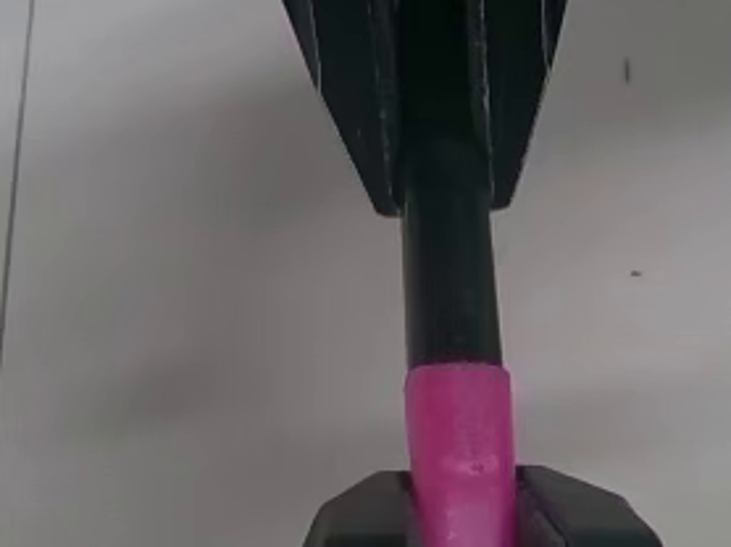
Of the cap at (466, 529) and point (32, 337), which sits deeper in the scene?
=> point (32, 337)
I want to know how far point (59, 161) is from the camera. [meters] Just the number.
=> 0.291
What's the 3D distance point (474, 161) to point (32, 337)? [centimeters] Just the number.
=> 18.5
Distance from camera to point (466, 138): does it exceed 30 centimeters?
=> no
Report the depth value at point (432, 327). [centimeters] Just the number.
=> 10.2
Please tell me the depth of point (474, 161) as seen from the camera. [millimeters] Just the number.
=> 109
